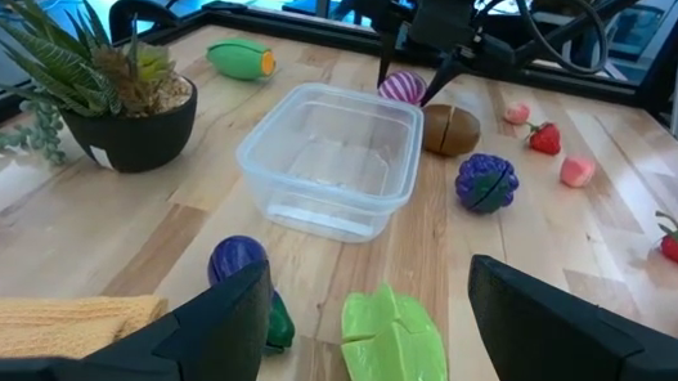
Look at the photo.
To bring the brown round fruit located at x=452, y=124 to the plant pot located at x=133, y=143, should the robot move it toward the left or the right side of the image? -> Left.
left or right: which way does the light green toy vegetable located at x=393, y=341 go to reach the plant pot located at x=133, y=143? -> Left.
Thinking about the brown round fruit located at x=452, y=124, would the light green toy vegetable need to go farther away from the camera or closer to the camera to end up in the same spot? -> Farther.
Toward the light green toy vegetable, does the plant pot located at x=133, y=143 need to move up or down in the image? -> Down.
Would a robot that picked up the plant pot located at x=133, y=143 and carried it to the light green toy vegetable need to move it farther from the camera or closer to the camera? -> Closer.
